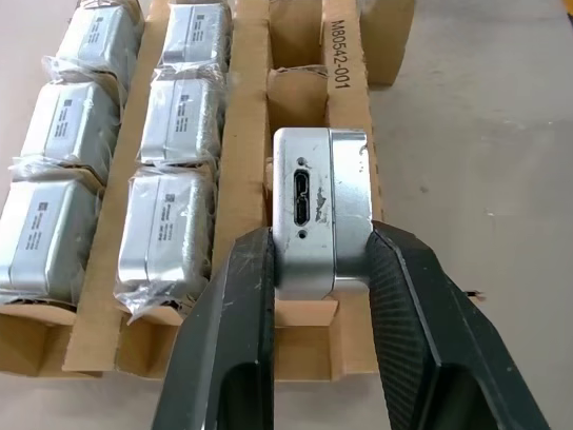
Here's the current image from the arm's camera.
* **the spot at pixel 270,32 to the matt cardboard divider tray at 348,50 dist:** 38 mm
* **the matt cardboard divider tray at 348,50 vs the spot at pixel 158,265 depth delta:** 47 mm
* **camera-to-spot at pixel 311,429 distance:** 132 mm
